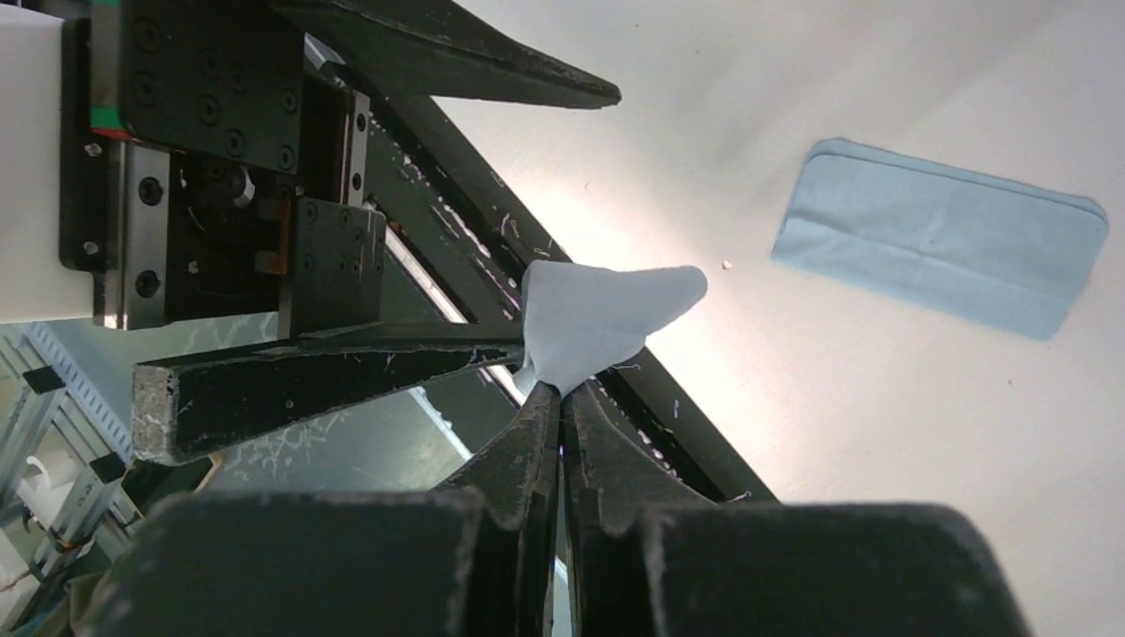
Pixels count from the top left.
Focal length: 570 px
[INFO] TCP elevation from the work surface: 0.205 m.
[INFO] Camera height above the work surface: 0.335 m.
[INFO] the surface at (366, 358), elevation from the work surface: 0.224 m.
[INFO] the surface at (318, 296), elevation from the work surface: 0.209 m.
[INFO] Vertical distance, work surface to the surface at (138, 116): 0.258 m.
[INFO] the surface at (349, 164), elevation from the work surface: 0.180 m.
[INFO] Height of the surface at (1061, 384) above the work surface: 0.000 m.
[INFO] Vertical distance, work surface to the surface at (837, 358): 0.000 m.
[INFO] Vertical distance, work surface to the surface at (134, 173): 0.258 m.
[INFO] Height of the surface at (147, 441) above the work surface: 0.270 m.
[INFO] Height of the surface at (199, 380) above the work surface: 0.262 m.
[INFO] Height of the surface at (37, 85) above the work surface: 0.268 m.
